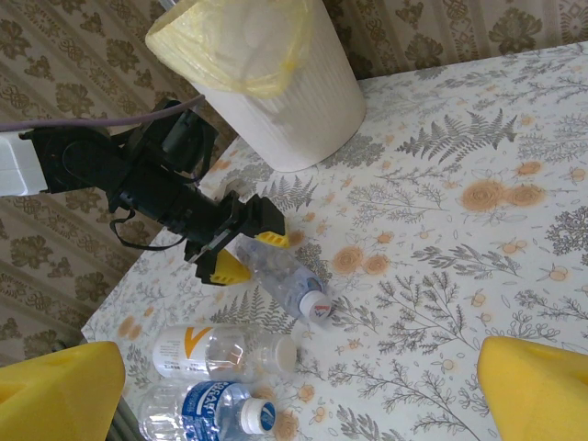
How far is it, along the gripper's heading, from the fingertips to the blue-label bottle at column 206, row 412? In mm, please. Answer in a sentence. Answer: Depth-wise, along the approach, the blue-label bottle at column 206, row 412 lies in front of the fingers by 165 millimetres.
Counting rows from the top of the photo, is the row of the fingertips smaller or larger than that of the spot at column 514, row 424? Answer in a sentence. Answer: The row number is smaller for the fingertips.
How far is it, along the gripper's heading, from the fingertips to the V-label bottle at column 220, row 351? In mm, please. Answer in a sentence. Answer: Depth-wise, along the approach, the V-label bottle at column 220, row 351 lies in front of the fingers by 227 millimetres.
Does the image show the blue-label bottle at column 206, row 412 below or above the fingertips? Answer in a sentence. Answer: In the image, the blue-label bottle at column 206, row 412 is below the fingertips.
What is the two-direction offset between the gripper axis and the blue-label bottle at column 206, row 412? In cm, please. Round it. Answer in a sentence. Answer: Aligning the claw with the blue-label bottle at column 206, row 412 in the gripper frame takes 9 centimetres to the left and 24 centimetres down.
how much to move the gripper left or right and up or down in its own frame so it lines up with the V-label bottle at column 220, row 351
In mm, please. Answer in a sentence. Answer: To center the V-label bottle at column 220, row 351 on the tool axis, the gripper moves 84 millimetres to the left and 225 millimetres down.
